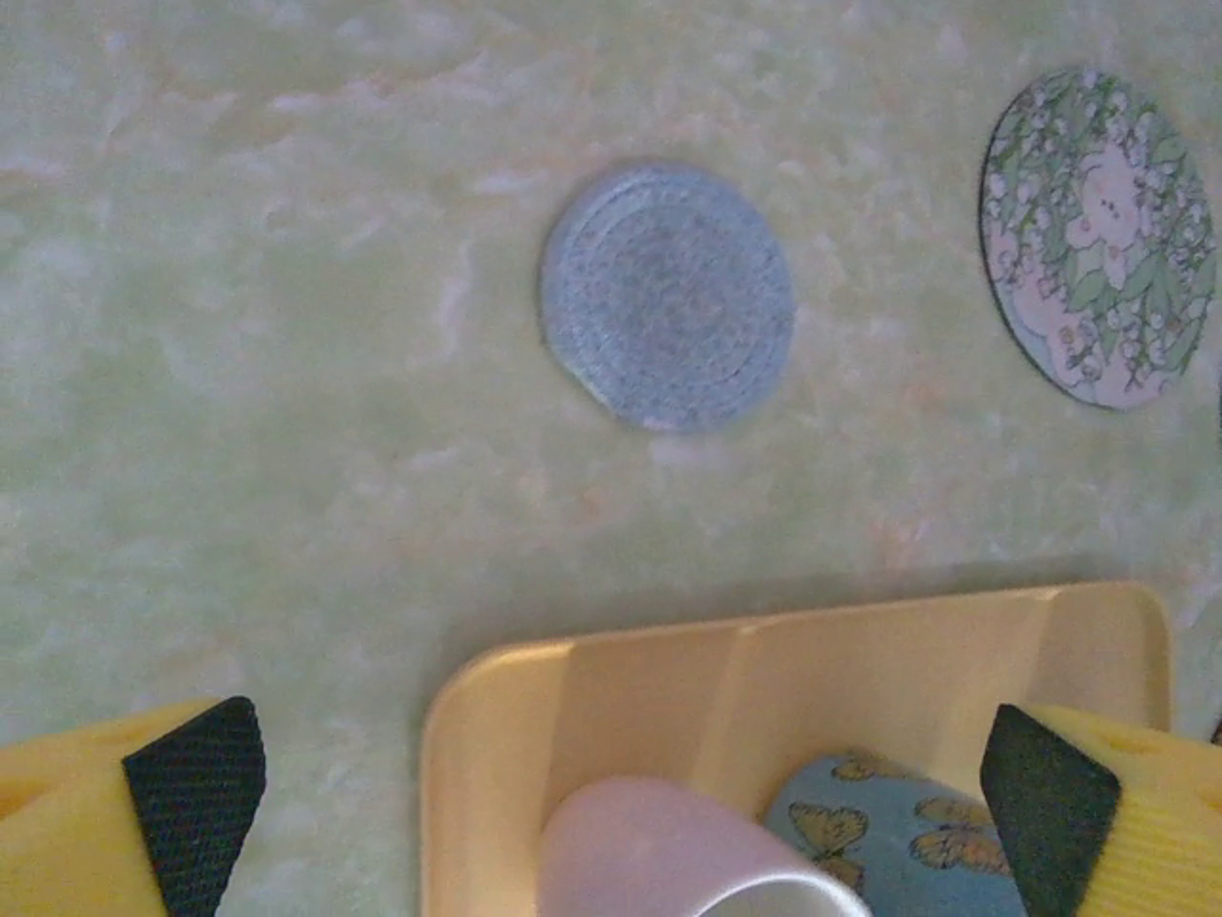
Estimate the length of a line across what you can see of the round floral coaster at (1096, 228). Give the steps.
Actual span: about 17.9 cm
Endpoints: (1056, 74), (1138, 404)
Span in pixels = sqrt((1138 - 1056)^2 + (404 - 74)^2) = 340 px
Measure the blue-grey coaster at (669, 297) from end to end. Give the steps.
Actual span: about 10.5 cm
Endpoints: (668, 163), (668, 430)
Span in pixels = 430 - 163 = 267 px
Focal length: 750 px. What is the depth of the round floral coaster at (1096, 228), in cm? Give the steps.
Depth = focal length * actual span / span in pixels = 750 * 17.9 / 340 = 39.5 cm
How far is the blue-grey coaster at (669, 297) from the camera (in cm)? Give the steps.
Depth = focal length * actual span / span in pixels = 750 * 10.5 / 267 = 29.5 cm
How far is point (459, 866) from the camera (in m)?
0.255
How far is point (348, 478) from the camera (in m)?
0.250
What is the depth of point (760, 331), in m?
0.308
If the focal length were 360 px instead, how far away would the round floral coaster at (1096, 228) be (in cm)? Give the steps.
Depth = focal length * actual span / span in pixels = 360 * 17.9 / 340 = 19.0 cm
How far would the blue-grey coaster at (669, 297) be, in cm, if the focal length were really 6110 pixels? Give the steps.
Depth = focal length * actual span / span in pixels = 6110 * 10.5 / 267 = 240.3 cm
